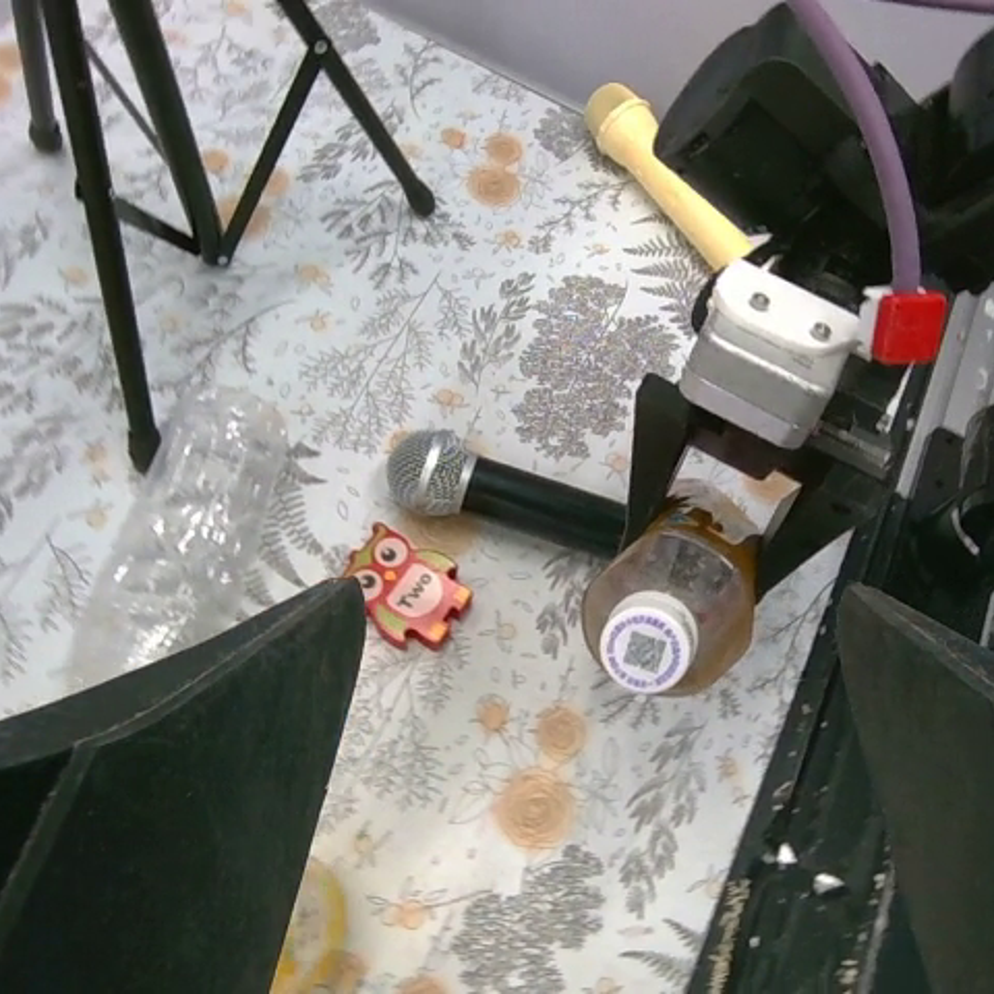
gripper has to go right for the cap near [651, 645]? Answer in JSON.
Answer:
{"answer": true}
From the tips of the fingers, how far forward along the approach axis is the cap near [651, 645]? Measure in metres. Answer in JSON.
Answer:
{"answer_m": 0.049}
